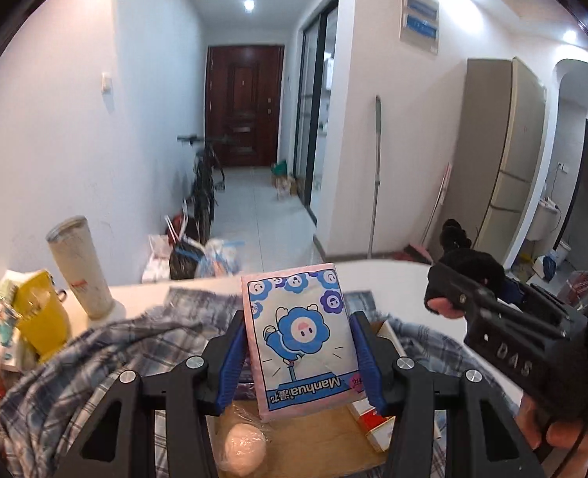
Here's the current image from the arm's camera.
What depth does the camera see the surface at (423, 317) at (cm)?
36.7

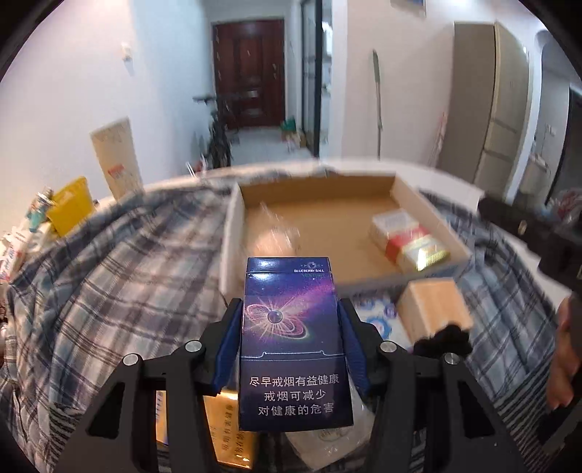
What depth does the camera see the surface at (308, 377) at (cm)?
8.4

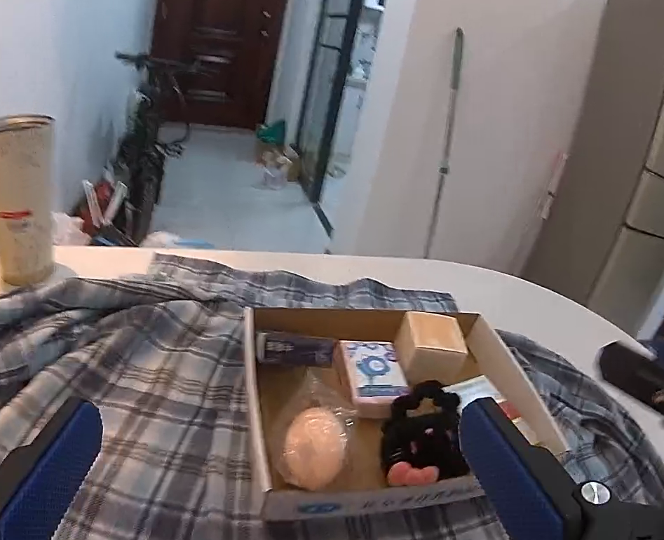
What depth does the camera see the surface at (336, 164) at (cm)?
281.8

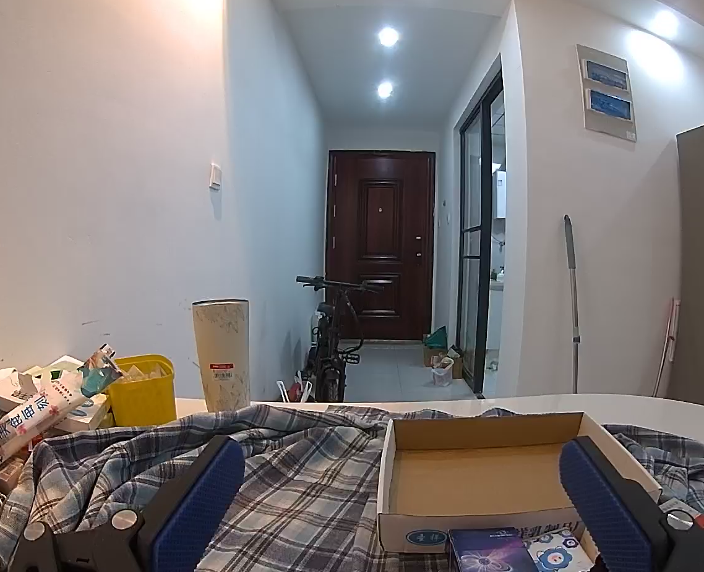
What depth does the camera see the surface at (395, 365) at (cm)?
333.6

